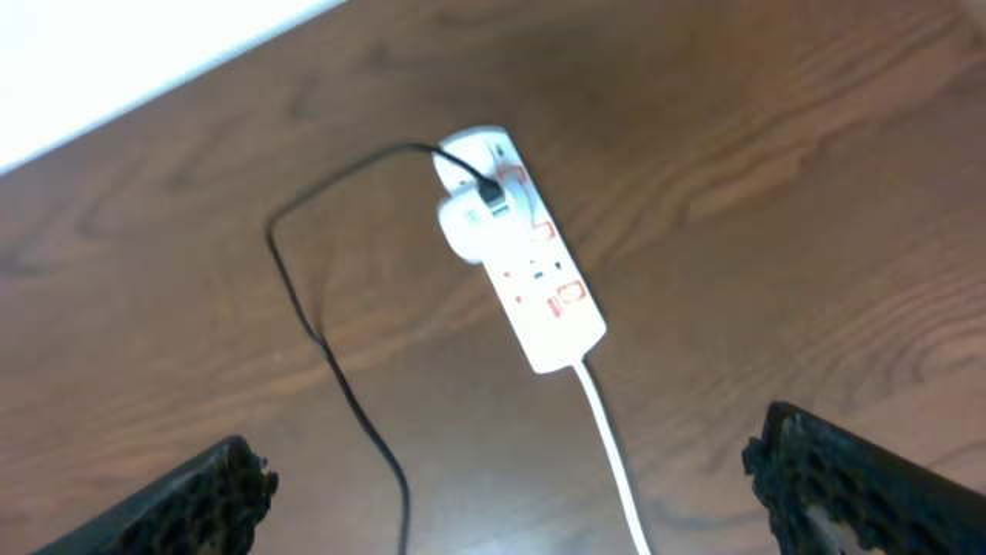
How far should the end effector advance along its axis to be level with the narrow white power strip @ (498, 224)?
About 28.7 centimeters.

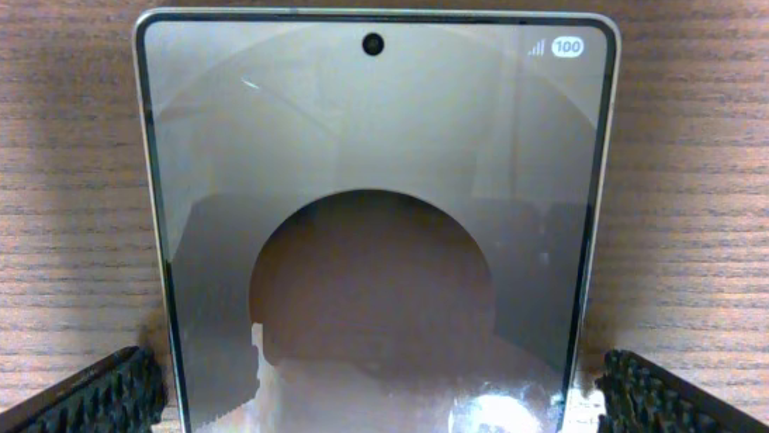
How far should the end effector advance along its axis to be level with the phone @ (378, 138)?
About 0.7 centimeters.

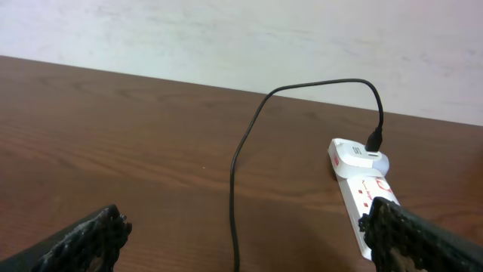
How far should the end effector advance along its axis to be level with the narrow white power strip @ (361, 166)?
About 20.8 centimeters.

